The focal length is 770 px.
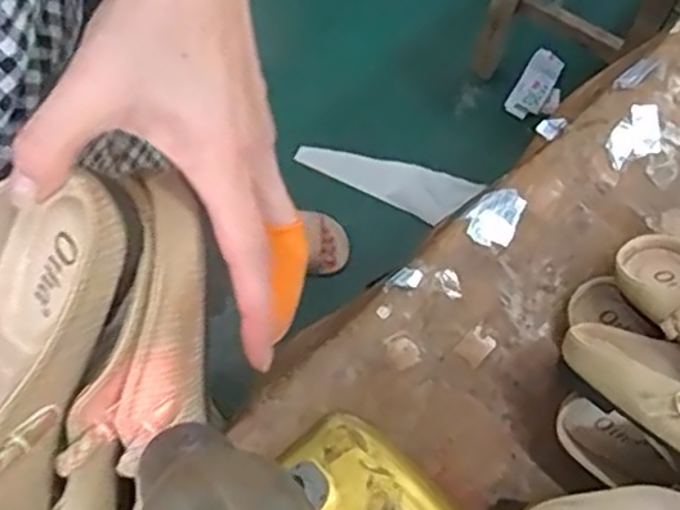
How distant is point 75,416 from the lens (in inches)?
12.47

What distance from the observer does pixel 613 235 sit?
0.58 m

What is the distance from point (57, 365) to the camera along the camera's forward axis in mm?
299

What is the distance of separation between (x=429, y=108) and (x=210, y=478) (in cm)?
124.4

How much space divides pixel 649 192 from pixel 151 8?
0.42 m

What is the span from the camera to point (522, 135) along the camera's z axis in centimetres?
134.2

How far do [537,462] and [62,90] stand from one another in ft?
1.38

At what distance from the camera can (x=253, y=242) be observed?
308 mm

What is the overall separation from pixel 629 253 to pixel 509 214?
0.330 feet

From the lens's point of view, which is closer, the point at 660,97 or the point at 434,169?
the point at 660,97

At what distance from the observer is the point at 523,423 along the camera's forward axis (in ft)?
1.86

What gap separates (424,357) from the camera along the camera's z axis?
58.2 cm

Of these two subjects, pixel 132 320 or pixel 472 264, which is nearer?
pixel 132 320

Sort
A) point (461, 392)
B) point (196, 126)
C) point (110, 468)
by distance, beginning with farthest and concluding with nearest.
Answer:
point (461, 392), point (110, 468), point (196, 126)

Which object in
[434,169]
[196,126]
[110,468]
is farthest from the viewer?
[434,169]

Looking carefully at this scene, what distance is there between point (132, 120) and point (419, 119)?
116.9 centimetres

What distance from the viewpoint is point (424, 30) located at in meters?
1.46

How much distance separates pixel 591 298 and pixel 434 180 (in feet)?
2.64

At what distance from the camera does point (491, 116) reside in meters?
1.36

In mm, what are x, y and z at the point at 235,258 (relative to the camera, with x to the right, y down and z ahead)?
(-41, 2, 307)

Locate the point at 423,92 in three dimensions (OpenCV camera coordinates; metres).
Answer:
(0.157, -0.302, 1.438)

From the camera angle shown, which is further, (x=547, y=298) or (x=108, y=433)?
(x=547, y=298)

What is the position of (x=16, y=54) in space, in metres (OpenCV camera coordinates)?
(-0.110, -0.068, 0.279)
